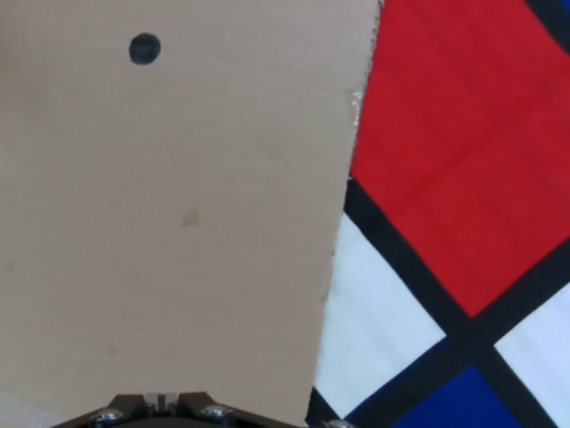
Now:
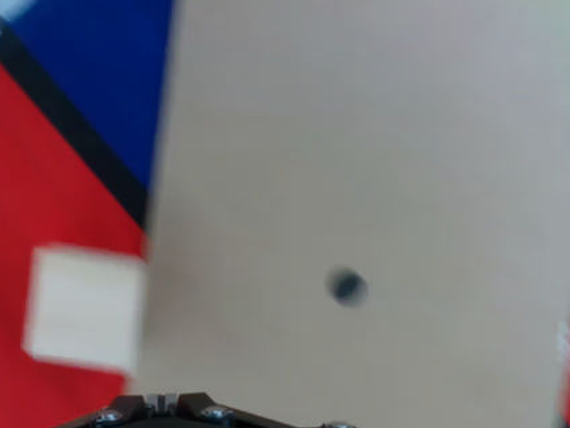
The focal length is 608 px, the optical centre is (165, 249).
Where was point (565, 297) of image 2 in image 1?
[356, 61]
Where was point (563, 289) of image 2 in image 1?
[354, 53]
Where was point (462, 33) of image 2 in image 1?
out of view
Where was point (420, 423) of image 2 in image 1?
[216, 181]
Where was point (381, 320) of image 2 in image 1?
[178, 82]
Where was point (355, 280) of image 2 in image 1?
[153, 42]
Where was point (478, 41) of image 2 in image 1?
out of view
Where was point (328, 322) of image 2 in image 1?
[128, 83]
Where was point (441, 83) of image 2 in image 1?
out of view
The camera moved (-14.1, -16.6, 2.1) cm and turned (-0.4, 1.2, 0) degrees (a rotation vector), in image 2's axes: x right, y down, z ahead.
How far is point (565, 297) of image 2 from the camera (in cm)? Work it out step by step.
In image 1: (356, 61)
Lens distortion: small
Without the rotation = (356, 61) rotated by (0.4, -1.2, 0) degrees = (342, 58)
Disparity in y = 58 − 297 = -239 px
Pixels from centre = 58 − 249 = -191 px
Depth = (focal length × move down − pixels from centre × move ahead) ÷ disparity = (608 × (-16.6) − (-191) × 2.1) ÷ (-239) = (-10092.8 − (-401.1)) ÷ (-239) = -9691.7 ÷ (-239) = 40.6 cm
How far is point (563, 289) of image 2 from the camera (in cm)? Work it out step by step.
In image 1: (354, 53)
Lens distortion: small
Without the rotation = (354, 53) rotated by (0.4, -1.2, 0) degrees = (341, 50)
Disparity in y = 50 − 289 = -239 px
Pixels from centre = 50 − 249 = -199 px
Depth = (focal length × move down − pixels from centre × move ahead) ÷ disparity = (608 × (-16.6) − (-199) × 2.1) ÷ (-239) = (-10092.8 − (-417.9)) ÷ (-239) = -9674.9 ÷ (-239) = 40.5 cm
